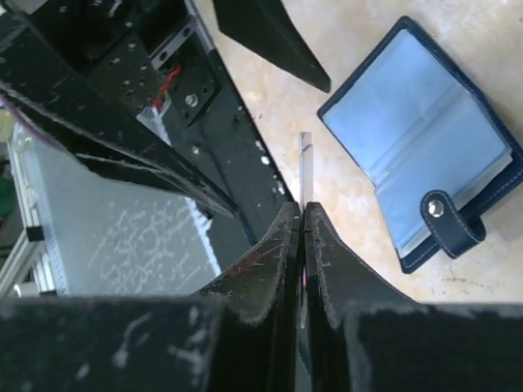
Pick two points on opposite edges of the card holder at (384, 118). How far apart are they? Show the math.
True size ~ 10.0 cm
Edge pixels: (370, 180), (485, 98)
Apparent size = sqrt((485 - 370)**2 + (180 - 98)**2) = 141 px
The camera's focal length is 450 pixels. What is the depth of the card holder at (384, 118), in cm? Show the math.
Distance from the camera = focal length * true size / apparent size = 450 * 10.0 / 141 = 31.9 cm
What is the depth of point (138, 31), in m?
0.23
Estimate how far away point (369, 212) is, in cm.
34.6
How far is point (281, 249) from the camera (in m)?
0.10
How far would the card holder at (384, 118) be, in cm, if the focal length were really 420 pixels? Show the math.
Distance from the camera = focal length * true size / apparent size = 420 * 10.0 / 141 = 29.8 cm
